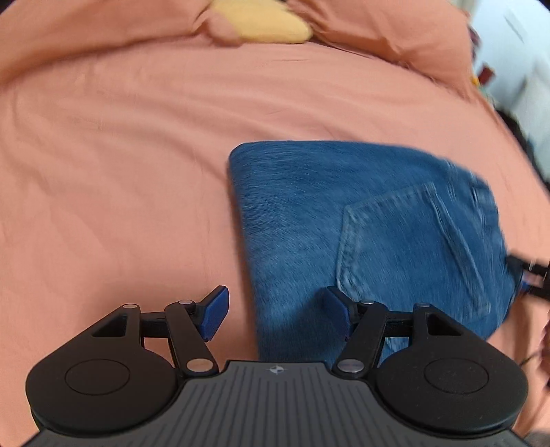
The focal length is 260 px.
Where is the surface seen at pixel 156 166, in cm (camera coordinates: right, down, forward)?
(-10.4, -5.5, 20.0)

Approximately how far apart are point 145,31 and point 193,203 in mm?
374

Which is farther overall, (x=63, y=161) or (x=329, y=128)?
(x=329, y=128)

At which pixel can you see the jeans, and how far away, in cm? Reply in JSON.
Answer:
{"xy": [371, 233], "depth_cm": 19.5}

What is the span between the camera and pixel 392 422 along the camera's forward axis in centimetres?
3.9

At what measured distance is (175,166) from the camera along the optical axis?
0.20 m

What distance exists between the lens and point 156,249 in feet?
0.56

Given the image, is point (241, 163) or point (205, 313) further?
point (241, 163)

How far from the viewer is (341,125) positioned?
0.932ft

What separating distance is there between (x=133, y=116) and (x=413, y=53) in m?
0.67

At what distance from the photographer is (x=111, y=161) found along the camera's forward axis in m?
0.19

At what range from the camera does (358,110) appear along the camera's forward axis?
0.32 meters

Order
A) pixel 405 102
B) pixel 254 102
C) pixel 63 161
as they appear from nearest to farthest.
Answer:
1. pixel 63 161
2. pixel 254 102
3. pixel 405 102

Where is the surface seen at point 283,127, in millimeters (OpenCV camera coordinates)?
(8, -108, 254)

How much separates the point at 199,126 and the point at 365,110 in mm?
233

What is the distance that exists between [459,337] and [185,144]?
0.788ft

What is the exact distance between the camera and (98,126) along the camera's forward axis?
8.23 inches

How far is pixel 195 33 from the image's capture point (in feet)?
1.09
